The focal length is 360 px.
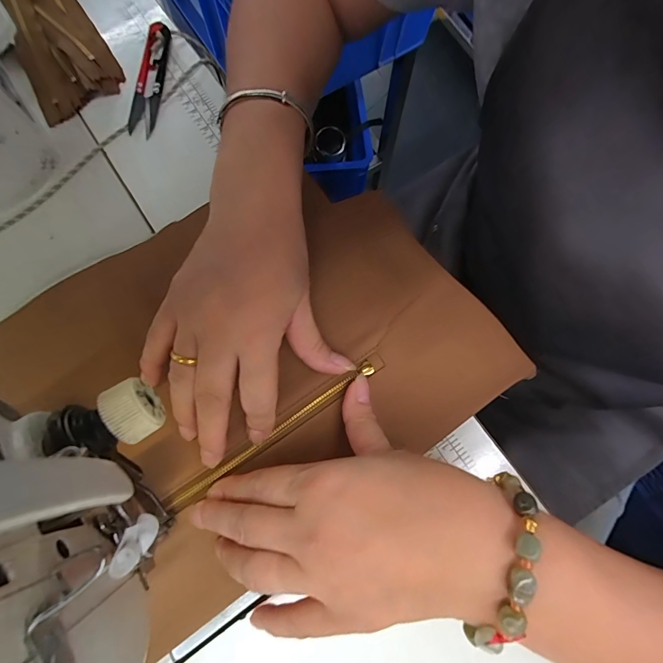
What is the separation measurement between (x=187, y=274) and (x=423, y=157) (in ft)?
4.745

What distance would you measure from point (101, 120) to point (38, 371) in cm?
21.0

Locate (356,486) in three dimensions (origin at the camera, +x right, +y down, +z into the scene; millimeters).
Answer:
(12, 74, 173)

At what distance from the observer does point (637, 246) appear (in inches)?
7.75

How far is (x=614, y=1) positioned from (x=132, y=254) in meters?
0.306

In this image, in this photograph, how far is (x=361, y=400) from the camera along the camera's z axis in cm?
23.4

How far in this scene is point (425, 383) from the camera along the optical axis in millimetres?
245

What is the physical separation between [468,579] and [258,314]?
0.153 metres

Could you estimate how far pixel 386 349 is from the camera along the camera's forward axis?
250mm

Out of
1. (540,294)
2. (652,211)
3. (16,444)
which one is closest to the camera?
(16,444)

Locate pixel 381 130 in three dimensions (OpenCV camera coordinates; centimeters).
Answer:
(12.3, -48.9, 88.7)

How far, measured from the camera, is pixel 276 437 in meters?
0.239

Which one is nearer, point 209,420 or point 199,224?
point 209,420

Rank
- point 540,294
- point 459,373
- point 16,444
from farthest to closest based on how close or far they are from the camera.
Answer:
point 540,294 > point 459,373 > point 16,444

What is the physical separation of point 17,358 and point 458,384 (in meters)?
0.296

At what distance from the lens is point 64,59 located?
301mm

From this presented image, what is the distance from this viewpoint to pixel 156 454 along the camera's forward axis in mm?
235

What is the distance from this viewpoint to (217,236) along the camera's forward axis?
0.683 ft

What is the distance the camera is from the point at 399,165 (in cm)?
136.5

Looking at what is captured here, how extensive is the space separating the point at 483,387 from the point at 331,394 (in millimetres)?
103

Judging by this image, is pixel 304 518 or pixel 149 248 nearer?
pixel 304 518

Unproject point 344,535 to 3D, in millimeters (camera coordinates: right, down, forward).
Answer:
(6, 93, 166)
